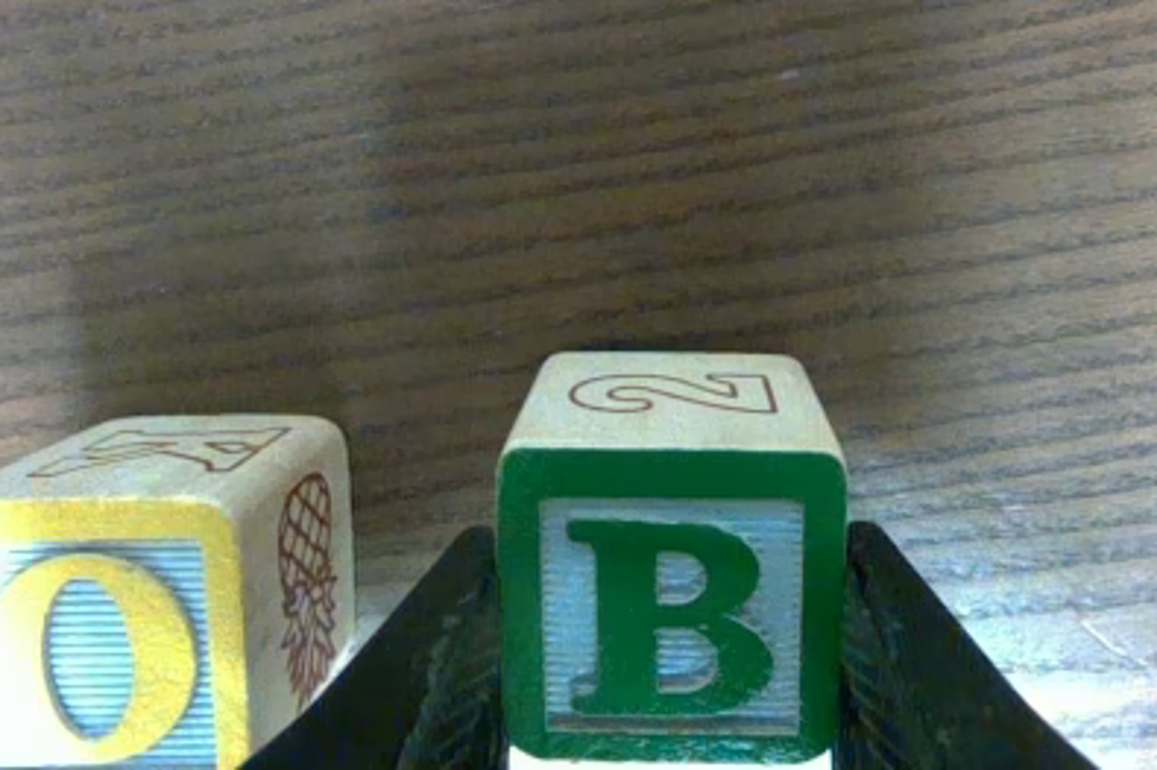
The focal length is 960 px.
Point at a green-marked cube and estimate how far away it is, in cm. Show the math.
Pixel: (672, 466)
Edge pixels: (502, 557), (845, 557)
Size in the image = 845 - 502 = 343 px
Real size ~ 2.8 cm
Depth = focal length * real size / size in the image = 960 * 2.8 / 343 = 7.8 cm
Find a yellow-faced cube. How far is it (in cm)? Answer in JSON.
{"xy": [136, 575], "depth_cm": 8.4}
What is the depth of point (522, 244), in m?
0.112
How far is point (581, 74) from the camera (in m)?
0.110
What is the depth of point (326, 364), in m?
0.113
